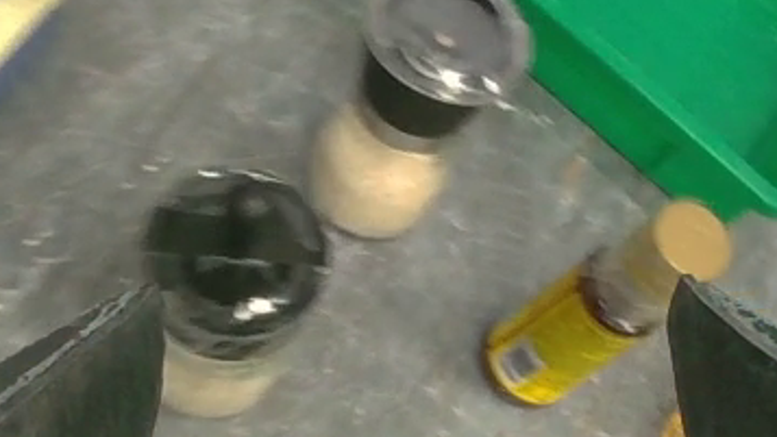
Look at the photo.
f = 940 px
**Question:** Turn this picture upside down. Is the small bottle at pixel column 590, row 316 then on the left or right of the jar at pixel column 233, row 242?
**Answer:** Left

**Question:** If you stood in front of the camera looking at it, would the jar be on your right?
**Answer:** Yes

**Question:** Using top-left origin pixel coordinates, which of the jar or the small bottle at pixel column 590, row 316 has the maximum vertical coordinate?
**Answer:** The small bottle

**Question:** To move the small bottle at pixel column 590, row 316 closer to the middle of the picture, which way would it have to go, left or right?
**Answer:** Left

